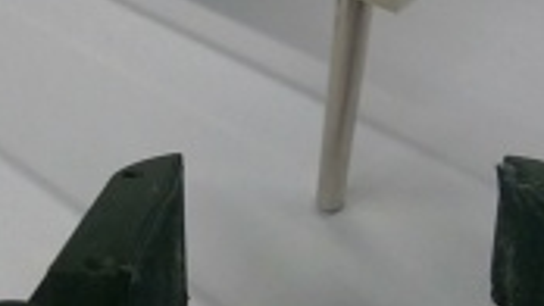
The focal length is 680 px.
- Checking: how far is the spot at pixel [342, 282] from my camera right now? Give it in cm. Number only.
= 13.5
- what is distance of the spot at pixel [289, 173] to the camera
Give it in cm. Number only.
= 15.3
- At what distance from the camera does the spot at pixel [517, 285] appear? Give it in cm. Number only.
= 9.2
